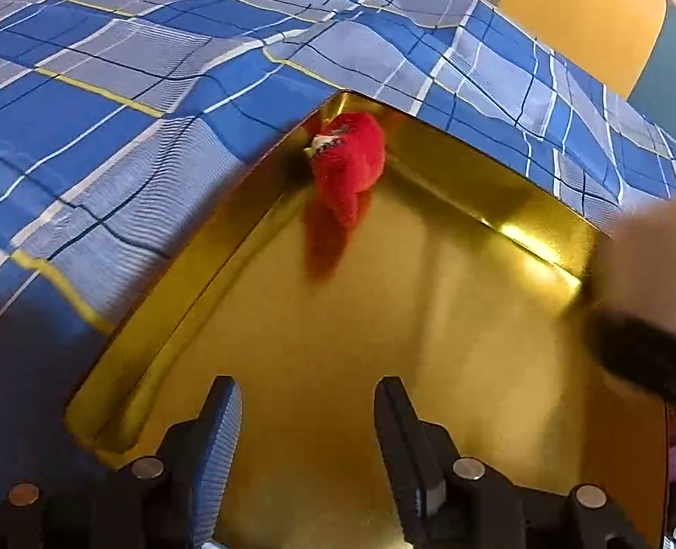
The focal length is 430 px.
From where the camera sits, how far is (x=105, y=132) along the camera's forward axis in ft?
0.848

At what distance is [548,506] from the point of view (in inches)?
2.72

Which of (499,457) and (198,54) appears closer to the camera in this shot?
(499,457)

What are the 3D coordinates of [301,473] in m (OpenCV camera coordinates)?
(-0.015, 0.087, 0.171)

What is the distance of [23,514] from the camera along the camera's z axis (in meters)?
0.054

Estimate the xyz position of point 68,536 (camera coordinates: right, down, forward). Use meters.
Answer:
(-0.051, 0.051, 0.058)

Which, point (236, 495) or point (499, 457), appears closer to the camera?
point (236, 495)

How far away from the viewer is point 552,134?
1.715 ft

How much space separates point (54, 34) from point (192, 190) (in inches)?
11.96

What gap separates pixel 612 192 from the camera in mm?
536

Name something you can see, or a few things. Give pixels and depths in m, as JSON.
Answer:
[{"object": "red plush toy", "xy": [348, 169], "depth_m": 0.232}, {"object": "shiny gold rectangular tray", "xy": [385, 331], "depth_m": 0.228}]

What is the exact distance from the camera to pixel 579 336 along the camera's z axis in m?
0.278

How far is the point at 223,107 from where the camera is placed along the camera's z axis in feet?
0.956

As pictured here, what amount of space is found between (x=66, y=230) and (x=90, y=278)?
3.9 centimetres

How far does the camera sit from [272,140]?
0.304m

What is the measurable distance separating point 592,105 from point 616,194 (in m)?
0.233

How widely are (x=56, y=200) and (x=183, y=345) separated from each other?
5.01 inches

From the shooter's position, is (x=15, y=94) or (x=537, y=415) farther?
(x=15, y=94)
